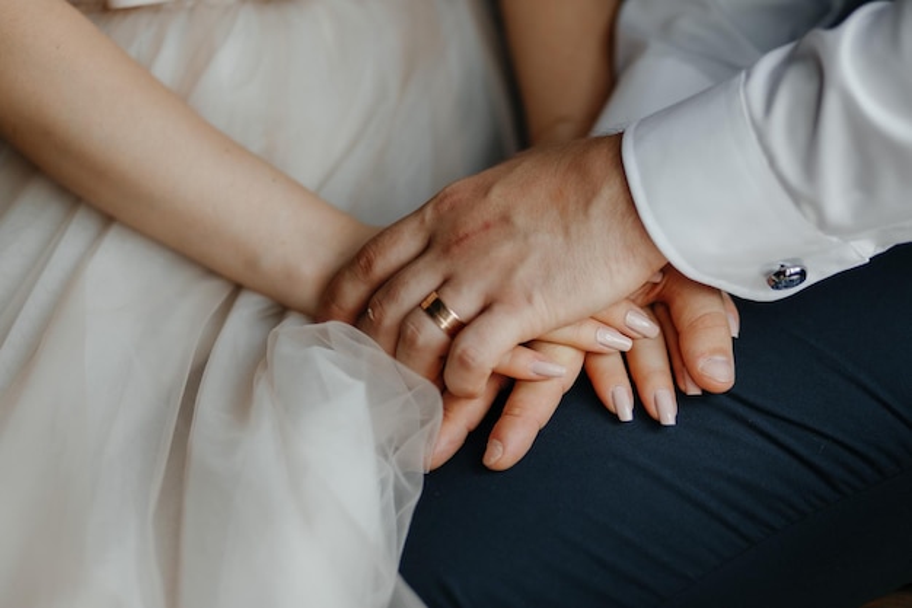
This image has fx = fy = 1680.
<question>i need the depth for the shirt cuff located at (721, 199)
Use cm. Round it.</question>
<answer>58 cm</answer>
<question>Can you estimate how far the surface at (718, 257) is from the shirt cuff located at (721, 199)? Use cm. Round it.</question>
<answer>2 cm</answer>
<question>How far into the scene is the surface at (718, 257), counting from the camera? Use cm. Round it.</question>
<answer>59 cm</answer>
